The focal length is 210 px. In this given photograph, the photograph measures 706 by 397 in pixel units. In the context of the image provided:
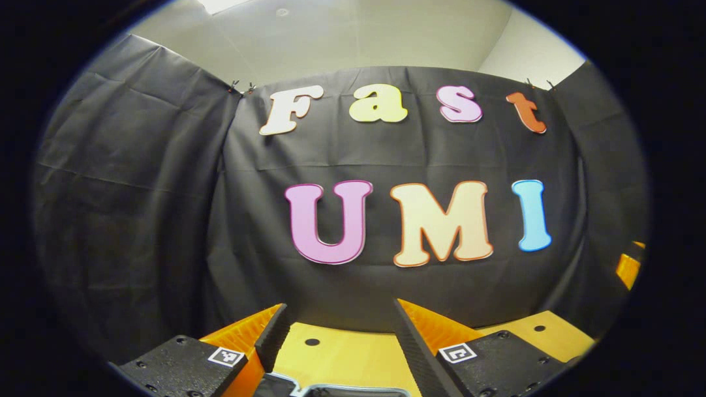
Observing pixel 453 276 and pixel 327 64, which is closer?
pixel 453 276

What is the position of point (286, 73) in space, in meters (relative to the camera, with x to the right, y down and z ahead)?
(-0.400, -0.912, 1.059)

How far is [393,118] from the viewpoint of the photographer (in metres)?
0.734

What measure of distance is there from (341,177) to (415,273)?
0.429 metres

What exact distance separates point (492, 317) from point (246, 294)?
95.8 cm

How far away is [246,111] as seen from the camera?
34.93 inches

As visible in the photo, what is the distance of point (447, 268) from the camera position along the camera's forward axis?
0.566 metres

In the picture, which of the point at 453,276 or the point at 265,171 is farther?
the point at 265,171

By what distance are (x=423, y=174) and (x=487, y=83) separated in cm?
60.4

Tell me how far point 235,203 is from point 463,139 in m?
0.914

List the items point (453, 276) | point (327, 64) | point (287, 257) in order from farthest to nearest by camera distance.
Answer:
point (327, 64) → point (287, 257) → point (453, 276)

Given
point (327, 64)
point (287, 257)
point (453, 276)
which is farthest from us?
point (327, 64)

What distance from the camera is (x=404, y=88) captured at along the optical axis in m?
0.750

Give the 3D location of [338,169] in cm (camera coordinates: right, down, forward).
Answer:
(-5.0, -11.3, 71.5)

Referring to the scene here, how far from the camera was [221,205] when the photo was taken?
2.518 feet

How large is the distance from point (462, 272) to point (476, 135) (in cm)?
52.8

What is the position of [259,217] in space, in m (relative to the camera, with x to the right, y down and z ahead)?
(-0.351, 0.078, 0.727)

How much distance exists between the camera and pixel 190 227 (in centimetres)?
63.5

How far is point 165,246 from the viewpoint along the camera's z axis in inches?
19.76

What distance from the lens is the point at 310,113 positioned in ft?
2.659

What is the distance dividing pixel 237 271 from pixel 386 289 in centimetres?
58.9

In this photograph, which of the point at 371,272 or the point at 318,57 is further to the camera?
the point at 318,57

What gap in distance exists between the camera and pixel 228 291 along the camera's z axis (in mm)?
677
